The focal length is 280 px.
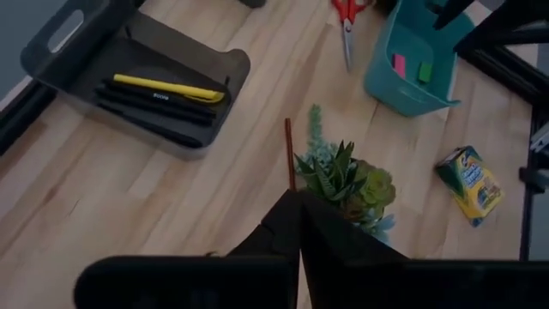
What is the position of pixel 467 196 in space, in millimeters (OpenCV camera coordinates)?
(305, 62, 440)

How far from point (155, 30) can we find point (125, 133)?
0.134m

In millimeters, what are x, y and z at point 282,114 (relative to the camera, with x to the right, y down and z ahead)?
(9, -63, 411)

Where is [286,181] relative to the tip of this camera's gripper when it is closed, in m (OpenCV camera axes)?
(0.003, 0.015, 0.274)

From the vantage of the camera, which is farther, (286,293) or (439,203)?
(439,203)

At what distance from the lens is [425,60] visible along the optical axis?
20.65 inches

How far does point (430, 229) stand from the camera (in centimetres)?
43.1

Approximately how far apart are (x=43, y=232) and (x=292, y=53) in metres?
0.398

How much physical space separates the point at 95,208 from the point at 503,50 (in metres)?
0.791

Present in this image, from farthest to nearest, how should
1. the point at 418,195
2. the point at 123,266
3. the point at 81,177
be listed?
1. the point at 418,195
2. the point at 81,177
3. the point at 123,266

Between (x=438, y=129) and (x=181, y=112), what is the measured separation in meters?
0.435

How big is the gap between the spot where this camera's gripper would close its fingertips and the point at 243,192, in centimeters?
26.0

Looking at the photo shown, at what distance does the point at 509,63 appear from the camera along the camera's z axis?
576 millimetres

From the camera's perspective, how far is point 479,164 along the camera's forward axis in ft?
1.515

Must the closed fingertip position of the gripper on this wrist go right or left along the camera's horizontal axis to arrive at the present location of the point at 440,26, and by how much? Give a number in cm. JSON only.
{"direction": "right", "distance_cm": 18.4}

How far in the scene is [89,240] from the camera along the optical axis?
0.301 metres

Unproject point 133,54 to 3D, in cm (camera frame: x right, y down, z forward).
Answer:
(-19.1, -13.7, 36.9)

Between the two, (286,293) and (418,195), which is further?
(418,195)

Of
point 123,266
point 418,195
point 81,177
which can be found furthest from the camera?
point 418,195

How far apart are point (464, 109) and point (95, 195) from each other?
0.620m

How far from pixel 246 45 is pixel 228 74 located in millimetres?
83

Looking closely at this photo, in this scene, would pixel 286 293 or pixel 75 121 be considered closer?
pixel 286 293

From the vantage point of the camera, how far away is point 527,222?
0.495 metres

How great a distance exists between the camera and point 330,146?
41.5 centimetres

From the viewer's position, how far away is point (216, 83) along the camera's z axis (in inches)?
15.35

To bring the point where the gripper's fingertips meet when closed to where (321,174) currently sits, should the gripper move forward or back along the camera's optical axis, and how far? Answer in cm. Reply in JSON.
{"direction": "forward", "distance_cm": 18.4}

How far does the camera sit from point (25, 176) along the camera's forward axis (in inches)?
11.79
